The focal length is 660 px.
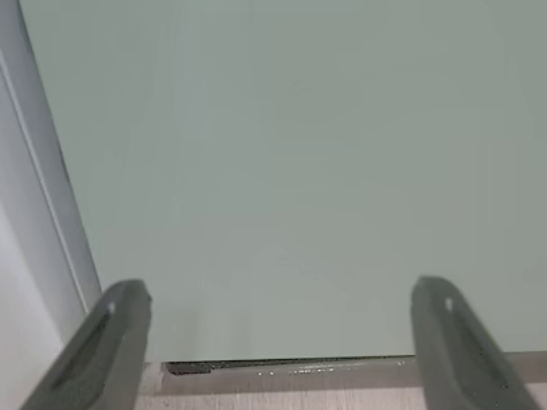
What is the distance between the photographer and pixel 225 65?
304mm

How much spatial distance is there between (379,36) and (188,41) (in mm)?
85

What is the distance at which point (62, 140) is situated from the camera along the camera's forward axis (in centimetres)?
32.9

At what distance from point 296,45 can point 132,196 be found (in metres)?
0.124

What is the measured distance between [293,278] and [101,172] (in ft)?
0.454

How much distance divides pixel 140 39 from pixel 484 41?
0.504 ft

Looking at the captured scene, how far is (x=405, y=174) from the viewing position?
1.164 feet

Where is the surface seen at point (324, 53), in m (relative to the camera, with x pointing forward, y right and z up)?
(0.302, 0.023, 0.068)

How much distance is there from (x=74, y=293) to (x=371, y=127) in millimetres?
221

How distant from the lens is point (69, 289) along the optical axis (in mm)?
416

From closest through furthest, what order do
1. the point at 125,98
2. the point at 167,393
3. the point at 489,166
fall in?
the point at 125,98 < the point at 489,166 < the point at 167,393

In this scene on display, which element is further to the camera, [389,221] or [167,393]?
[167,393]

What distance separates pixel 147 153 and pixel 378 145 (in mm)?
118

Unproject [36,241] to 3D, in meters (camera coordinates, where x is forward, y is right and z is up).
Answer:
(0.373, -0.134, -0.021)

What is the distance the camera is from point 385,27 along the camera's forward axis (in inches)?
11.57

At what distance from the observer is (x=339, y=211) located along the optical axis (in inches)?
14.69

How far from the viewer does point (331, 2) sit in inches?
11.21

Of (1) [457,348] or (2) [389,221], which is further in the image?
(2) [389,221]

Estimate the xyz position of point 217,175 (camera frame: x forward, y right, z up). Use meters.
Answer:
(0.350, -0.029, 0.015)

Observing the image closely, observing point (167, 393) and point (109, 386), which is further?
point (167, 393)

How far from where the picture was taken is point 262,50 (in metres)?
0.300

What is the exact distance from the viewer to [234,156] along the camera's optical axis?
34.1 centimetres

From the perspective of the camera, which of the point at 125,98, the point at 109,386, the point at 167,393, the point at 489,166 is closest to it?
the point at 109,386
